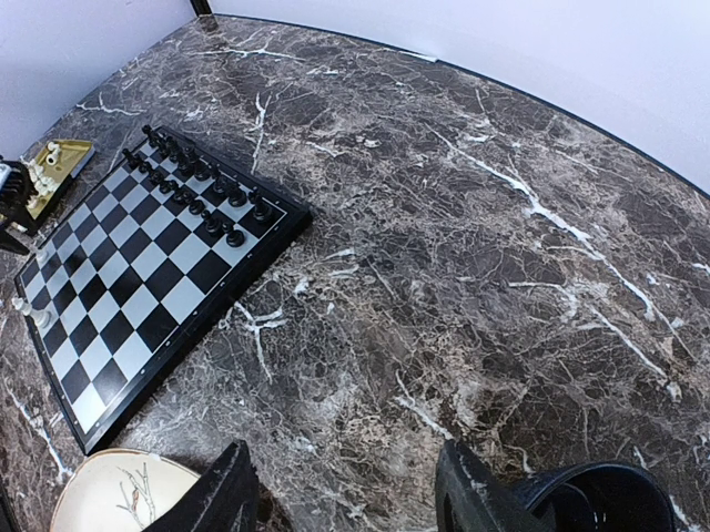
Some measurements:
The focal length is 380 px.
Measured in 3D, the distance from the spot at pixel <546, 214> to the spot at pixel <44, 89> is 904 mm.
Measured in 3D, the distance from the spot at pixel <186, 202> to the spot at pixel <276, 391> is 204 mm.
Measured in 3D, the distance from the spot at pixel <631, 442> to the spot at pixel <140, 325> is 385 mm.
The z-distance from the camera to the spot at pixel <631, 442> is 189 mm.
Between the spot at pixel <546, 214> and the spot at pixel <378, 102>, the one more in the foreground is the spot at pixel <546, 214>.
